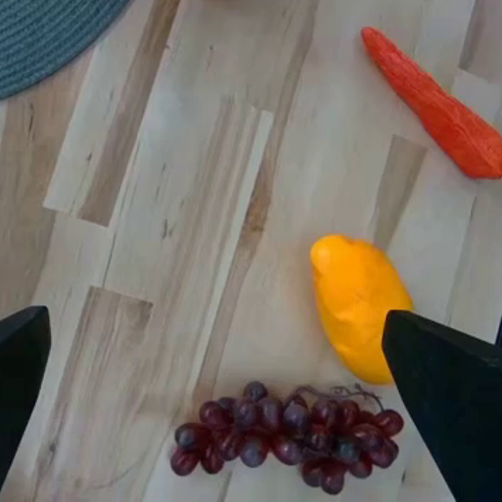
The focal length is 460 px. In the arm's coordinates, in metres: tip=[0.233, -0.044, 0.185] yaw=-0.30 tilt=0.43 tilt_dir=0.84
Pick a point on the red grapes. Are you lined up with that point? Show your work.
Red grapes: at (280, 439)
Going straight down, the gripper lands at: (144, 291)
Gap right in the image ≈ 0.079 m
Gap up in the image ≈ -0.089 m
Image right, in the arm's axes = (cos(yaw), sin(yaw)) = (cos(-0.30), sin(-0.30)) = (0.955, -0.296)
Image up, in the arm's axes = (-sin(yaw), cos(yaw)) = (0.296, 0.955)
Move = gap right * image right + gap up * image up = 0.079 * (0.955, -0.296) + (-0.089) * (0.296, 0.955) = (0.049, -0.108) m
Target = tip + move = (0.233, -0.044) + (0.049, -0.108) = (0.282, -0.152) m
Length of the move = sqrt(0.049^2 + (-0.108)^2) = 0.119 m
Lined up (within 0.02 m)? 0.119 >= 0.02, so no
